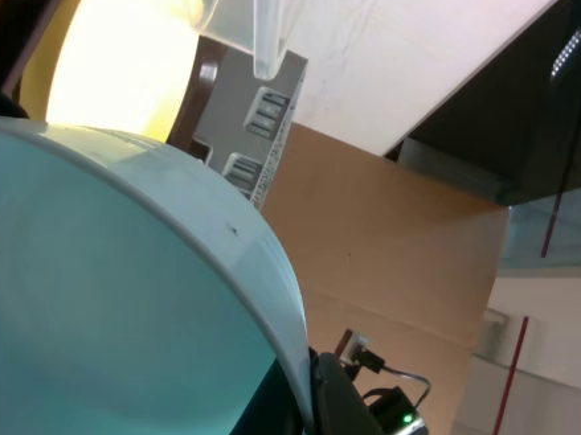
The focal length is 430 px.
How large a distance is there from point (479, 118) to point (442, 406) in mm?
752

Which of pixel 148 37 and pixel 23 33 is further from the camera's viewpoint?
pixel 148 37

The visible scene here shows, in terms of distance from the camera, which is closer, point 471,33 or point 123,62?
point 123,62

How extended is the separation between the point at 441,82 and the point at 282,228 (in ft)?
1.81

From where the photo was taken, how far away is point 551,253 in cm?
229.4

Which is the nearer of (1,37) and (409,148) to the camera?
(1,37)

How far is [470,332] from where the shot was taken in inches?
45.74

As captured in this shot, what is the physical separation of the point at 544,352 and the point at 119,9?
269.1 centimetres

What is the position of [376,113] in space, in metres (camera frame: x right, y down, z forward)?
(0.192, -0.233, 0.956)

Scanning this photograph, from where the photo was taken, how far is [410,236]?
3.854 feet

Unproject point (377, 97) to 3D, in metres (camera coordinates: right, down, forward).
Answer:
(0.180, -0.248, 0.883)

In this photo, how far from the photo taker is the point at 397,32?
66.9 centimetres

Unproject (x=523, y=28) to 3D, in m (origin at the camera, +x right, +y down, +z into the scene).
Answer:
(0.325, -0.264, 0.589)

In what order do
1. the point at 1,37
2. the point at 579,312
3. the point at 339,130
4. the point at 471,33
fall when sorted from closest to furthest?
the point at 1,37, the point at 471,33, the point at 339,130, the point at 579,312

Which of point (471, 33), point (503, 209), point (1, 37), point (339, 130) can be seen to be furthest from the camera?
point (503, 209)

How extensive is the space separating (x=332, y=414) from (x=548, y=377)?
2.77 metres

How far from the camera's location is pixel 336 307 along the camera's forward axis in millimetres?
1132

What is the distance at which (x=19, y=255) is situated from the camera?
0.437ft

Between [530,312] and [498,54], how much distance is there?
7.165 ft

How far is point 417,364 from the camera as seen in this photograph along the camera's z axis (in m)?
1.14

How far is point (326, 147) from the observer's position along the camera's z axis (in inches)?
46.43

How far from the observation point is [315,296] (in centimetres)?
113.1

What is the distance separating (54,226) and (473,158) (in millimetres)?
1109
